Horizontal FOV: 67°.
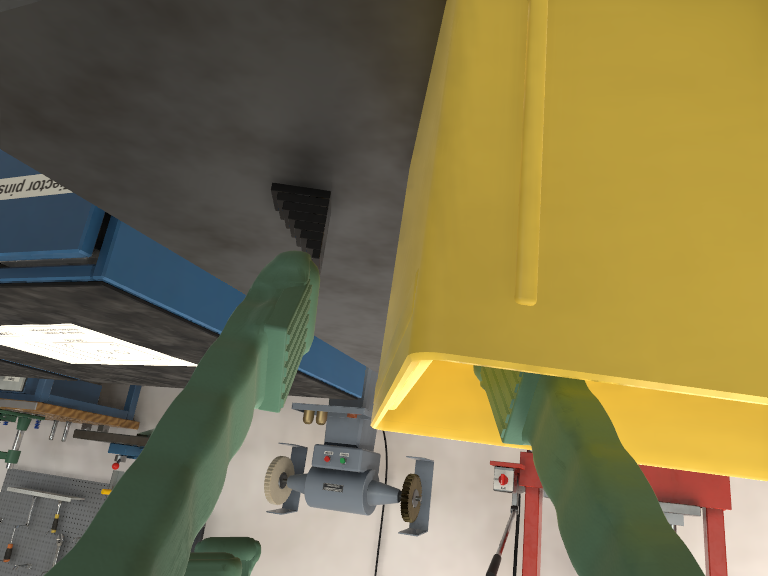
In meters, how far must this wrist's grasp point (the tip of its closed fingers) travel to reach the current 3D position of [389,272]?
0.24

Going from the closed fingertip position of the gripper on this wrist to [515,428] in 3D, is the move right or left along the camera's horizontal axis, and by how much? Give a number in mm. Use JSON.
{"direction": "right", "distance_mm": 29}

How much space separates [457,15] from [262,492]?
318.9 cm

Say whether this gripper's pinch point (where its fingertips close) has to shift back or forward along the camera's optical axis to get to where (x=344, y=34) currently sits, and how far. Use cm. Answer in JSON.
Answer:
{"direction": "forward", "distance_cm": 2.6}

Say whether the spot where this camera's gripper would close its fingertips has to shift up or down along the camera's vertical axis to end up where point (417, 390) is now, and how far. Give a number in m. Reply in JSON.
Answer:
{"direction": "down", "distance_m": 0.034}

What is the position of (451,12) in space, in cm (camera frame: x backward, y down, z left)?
(-14.4, -6.9, -1.7)

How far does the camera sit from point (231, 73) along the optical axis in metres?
0.23

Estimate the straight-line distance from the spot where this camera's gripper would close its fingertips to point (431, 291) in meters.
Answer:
0.07

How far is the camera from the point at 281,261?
0.529 feet

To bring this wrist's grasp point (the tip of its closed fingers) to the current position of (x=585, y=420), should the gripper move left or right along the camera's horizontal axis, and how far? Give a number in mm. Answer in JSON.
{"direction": "right", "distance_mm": 39}

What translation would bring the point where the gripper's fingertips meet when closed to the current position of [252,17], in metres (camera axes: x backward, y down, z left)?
(-0.024, -0.103, 0.050)

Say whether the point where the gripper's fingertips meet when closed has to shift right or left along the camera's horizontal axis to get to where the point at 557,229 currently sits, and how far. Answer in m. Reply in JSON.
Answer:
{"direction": "right", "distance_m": 0.029}

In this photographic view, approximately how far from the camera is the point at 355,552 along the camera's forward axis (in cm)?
275.4

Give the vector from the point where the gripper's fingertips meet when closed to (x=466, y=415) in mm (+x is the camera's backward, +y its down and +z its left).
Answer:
(-68, 45, -30)

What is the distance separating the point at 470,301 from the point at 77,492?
4.01 metres

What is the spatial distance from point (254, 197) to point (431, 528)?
2.62 metres

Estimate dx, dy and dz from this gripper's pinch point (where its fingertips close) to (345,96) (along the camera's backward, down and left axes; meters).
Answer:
(-0.059, -0.087, 0.020)

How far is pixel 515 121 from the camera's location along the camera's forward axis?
120 mm

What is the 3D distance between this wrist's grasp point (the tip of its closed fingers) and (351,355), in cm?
53.8

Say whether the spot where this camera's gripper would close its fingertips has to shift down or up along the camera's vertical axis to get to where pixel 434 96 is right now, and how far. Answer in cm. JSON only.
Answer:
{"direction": "up", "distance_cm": 6.2}
